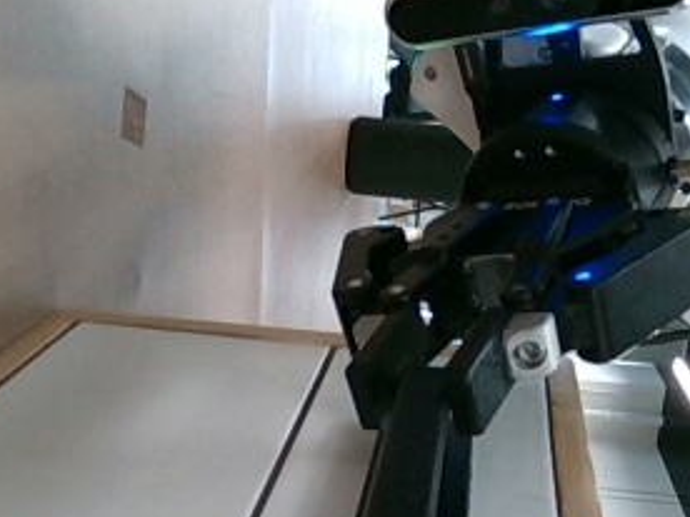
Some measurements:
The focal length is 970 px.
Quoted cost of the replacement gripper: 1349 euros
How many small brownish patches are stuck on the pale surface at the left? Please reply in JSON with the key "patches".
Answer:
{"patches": 1}
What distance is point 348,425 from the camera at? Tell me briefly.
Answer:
The picture puts point 348,425 at a depth of 30.4 centimetres.
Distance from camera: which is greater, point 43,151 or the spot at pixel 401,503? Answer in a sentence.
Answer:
In terms of distance to the camera, between point 43,151 and the spot at pixel 401,503 the larger belongs to point 43,151.
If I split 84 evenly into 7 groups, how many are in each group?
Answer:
Each group has 12, since 84 divided by 7 is 12.
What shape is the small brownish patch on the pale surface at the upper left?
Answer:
It is roughly a rectangle, standing taller than it is wide.
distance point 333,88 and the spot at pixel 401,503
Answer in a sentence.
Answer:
The segment joining point 333,88 and the spot at pixel 401,503 has a length of 90.5 centimetres.
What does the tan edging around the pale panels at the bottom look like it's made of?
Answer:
Wood, by the look of it
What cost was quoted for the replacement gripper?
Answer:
1349 euros
